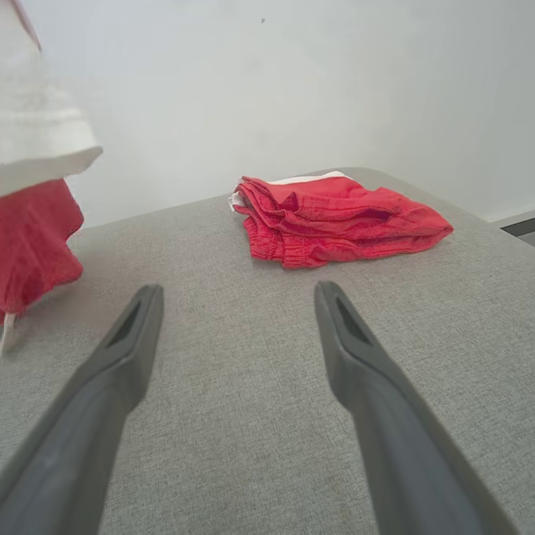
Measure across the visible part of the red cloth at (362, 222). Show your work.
Physical size: about 18.3 cm
Edges: (244, 222), (448, 222)
Size in pixels = 448 - 244 = 204 px
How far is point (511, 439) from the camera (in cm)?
19.2
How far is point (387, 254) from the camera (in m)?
0.323
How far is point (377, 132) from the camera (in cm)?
71.4
